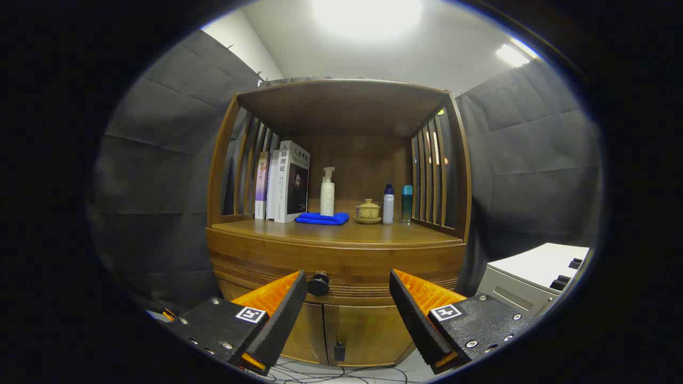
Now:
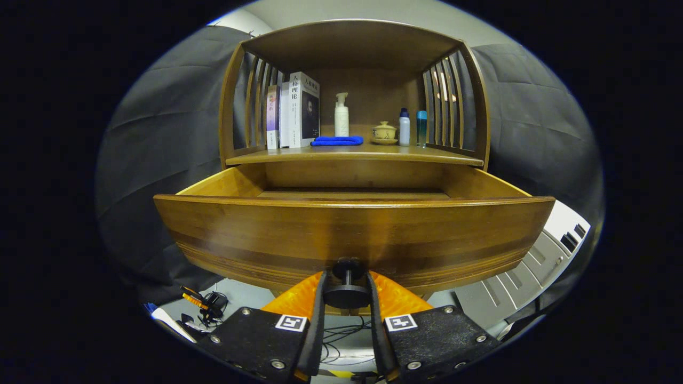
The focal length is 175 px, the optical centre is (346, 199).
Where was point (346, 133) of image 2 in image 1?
[330, 211]
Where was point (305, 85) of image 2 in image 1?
[294, 156]
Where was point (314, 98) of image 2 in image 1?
[303, 170]
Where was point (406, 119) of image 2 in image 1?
[391, 196]
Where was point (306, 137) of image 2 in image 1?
[291, 212]
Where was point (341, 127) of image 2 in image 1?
[326, 205]
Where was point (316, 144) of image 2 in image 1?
[300, 221]
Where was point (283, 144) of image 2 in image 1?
[269, 216]
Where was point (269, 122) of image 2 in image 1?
[258, 191]
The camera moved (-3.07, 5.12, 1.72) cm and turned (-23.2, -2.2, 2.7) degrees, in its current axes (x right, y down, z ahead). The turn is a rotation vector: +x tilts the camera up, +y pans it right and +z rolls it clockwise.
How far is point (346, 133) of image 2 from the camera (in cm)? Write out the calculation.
Match in image 1: (330, 211)
Lens distortion: too large to triangulate
Depth ≈ 49.4 cm
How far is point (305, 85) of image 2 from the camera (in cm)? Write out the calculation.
Match in image 1: (294, 156)
Lens distortion: too large to triangulate
Depth ≈ 39.2 cm
